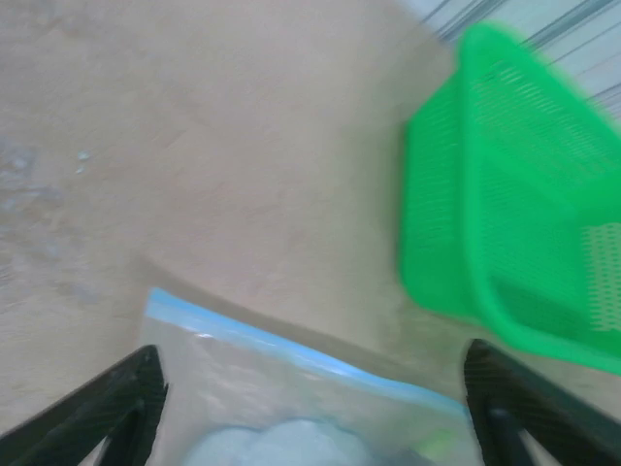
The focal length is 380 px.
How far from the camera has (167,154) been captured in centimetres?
24.0

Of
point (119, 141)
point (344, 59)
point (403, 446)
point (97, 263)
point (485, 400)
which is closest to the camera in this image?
point (485, 400)

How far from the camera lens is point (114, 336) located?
0.20 metres

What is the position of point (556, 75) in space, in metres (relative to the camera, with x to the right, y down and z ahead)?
(0.228, -0.141, 0.341)

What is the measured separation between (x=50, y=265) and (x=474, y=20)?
51.2 cm

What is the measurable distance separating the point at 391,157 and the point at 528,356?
9.90 inches

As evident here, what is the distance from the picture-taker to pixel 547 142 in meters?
0.41

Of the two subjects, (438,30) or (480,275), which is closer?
(480,275)

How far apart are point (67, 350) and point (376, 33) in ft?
1.26

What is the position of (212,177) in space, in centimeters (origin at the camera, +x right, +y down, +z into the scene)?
(-6.3, -3.6, 25.3)

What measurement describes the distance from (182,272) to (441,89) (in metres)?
0.26

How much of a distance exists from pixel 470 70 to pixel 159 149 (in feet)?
0.74

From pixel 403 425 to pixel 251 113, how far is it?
0.26 metres

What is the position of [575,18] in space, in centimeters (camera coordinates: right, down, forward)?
(31.0, -24.4, 43.1)

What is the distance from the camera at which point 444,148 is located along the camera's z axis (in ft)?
0.96

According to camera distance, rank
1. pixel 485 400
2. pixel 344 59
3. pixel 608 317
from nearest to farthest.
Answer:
pixel 485 400, pixel 344 59, pixel 608 317

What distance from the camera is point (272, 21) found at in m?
0.32

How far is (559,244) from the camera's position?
477 mm

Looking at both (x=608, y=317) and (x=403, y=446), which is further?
(x=608, y=317)

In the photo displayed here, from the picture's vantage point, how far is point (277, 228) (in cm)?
26.9

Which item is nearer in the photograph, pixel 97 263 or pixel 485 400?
pixel 485 400

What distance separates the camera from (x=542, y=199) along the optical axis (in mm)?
481

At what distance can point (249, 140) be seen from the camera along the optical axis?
0.902ft
